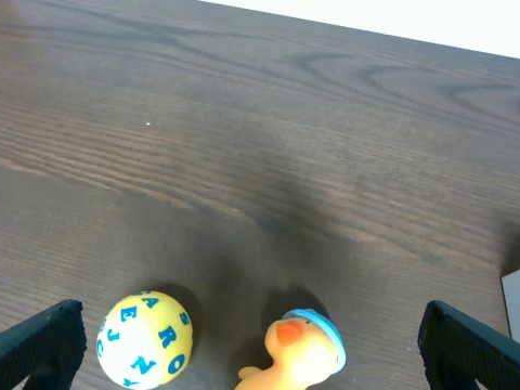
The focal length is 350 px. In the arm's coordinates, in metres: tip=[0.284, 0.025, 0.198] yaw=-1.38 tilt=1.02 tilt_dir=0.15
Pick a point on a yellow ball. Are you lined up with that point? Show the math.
Yellow ball: pixel (144, 334)
Where the gripper would land if lowered straight down: (227, 383)
Offset right in the picture ≈ -0.056 m
Offset up in the picture ≈ 0.023 m
Picture right, in the arm's axes = (cos(yaw), sin(yaw)) = (cos(-1.38), sin(-1.38)) = (0.190, -0.982)
Picture up, in the arm's axes = (-sin(yaw), cos(yaw)) = (0.982, 0.190)
Move = offset right * picture right + offset up * picture up = -0.056 * (0.190, -0.982) + 0.023 * (0.982, 0.190) = (0.012, 0.059) m
New position = tip + move = (0.284, 0.025) + (0.012, 0.059) = (0.296, 0.084) m
Distance to move = sqrt(0.012^2 + 0.059^2) = 0.060 m
Lined up (within 0.02 m)? 0.060 >= 0.02, so no
